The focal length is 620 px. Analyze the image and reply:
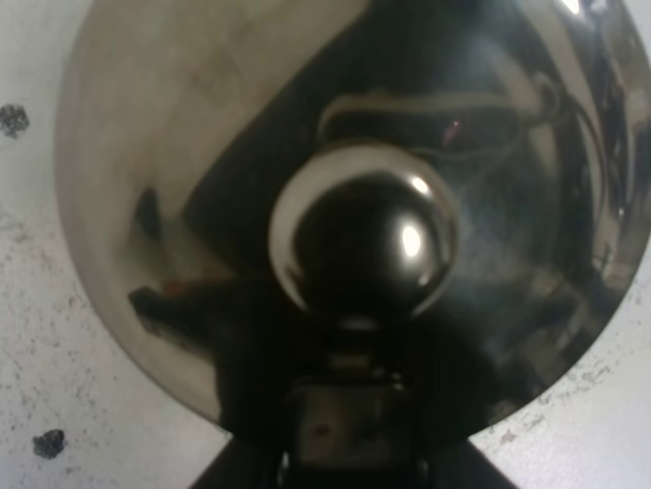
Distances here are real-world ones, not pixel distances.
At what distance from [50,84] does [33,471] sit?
0.12m

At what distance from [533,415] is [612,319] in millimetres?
34

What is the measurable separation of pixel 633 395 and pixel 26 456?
18.0 cm

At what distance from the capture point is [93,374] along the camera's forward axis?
0.617ft

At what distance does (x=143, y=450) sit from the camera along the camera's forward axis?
18.9 cm

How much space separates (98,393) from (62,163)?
0.07m

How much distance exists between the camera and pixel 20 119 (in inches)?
7.11

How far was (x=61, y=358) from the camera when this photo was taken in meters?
0.19

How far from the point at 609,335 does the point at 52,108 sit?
16.8cm

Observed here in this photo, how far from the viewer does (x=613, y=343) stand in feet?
0.56

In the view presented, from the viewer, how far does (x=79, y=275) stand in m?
0.18

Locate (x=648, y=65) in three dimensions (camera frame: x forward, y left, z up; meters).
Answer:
(0.154, -0.080, 0.043)

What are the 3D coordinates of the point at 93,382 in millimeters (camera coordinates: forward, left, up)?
(188, 70, -42)

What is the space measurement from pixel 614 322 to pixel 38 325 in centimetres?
16.6

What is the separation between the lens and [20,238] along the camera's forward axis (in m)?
0.18

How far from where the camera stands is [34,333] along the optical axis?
18.8cm

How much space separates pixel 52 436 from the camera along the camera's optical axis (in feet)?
0.63

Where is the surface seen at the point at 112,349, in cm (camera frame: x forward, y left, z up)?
(18.6, 6.3, -3.2)
